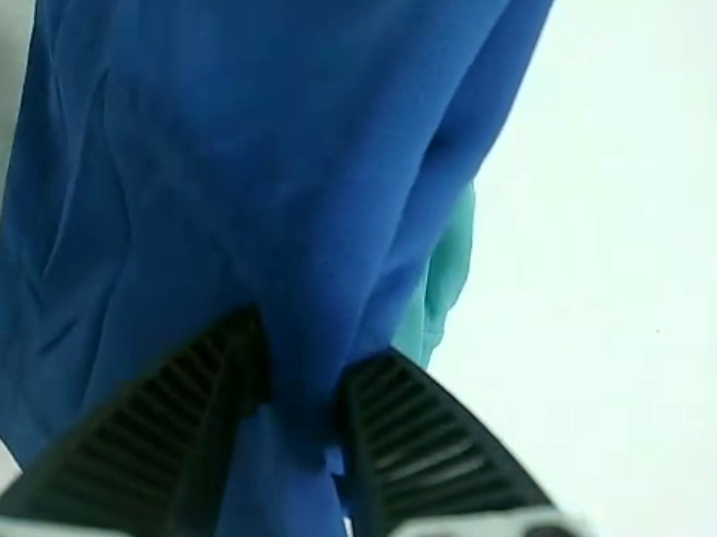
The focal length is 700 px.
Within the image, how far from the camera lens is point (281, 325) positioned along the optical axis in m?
0.120

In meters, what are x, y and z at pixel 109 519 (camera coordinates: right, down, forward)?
(-0.029, 0.029, 0.083)

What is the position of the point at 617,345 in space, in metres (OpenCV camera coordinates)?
(0.133, 0.039, 0.370)

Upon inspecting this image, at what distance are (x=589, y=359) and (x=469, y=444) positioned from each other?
284mm

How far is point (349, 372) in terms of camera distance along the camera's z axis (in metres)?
0.116

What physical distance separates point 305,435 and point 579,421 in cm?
27.4

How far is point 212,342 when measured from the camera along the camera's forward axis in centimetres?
11.8

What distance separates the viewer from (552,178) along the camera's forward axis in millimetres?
338

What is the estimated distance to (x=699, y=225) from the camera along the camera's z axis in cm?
38.6

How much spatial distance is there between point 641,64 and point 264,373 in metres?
0.305

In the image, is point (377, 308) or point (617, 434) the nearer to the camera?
point (377, 308)

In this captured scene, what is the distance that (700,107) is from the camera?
37.7 centimetres

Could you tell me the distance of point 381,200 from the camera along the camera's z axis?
11.0 cm

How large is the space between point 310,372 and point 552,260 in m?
0.249

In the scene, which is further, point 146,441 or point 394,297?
point 394,297

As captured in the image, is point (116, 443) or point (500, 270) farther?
point (500, 270)

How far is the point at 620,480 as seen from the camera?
1.253 feet

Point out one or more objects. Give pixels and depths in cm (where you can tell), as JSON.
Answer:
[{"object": "blue shirt", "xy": [265, 92]}, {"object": "teal shirt", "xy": [448, 268]}, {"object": "white table", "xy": [682, 169], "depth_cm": 37.6}]
